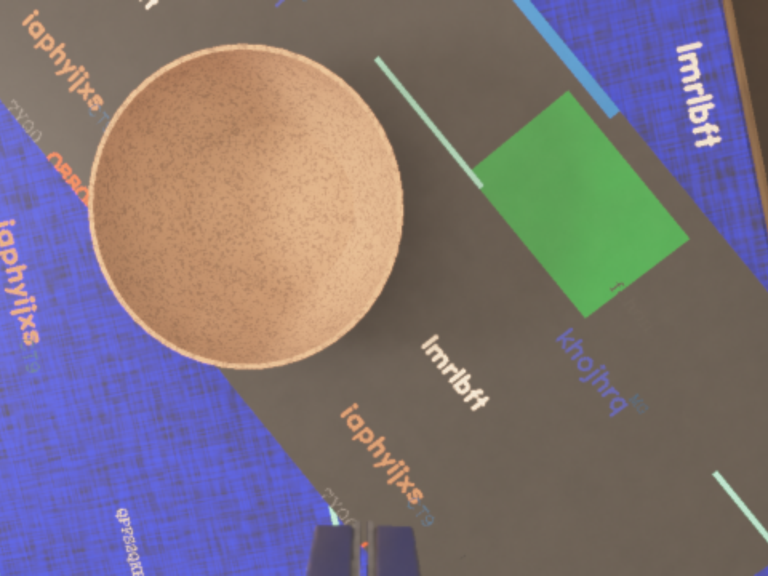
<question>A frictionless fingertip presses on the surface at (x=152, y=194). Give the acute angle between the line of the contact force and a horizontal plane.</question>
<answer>Roughly 33°</answer>
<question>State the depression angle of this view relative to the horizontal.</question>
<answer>Roughly 82°</answer>
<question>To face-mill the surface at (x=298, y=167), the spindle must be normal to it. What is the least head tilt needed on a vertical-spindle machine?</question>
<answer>Roughly 0°</answer>
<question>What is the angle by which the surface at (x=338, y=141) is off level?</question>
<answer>Roughly 49°</answer>
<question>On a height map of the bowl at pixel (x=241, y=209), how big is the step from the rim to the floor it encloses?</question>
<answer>Roughly 5 centimetres</answer>
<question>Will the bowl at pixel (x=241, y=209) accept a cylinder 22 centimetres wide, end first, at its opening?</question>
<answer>No</answer>
